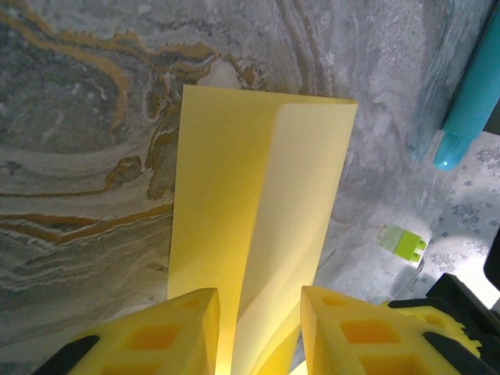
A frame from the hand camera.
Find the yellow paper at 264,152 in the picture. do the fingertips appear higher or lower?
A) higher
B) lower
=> B)
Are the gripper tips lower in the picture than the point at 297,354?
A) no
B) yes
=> A)
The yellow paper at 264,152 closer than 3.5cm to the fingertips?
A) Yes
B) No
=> B)
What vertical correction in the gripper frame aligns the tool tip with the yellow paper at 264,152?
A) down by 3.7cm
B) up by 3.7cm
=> B)
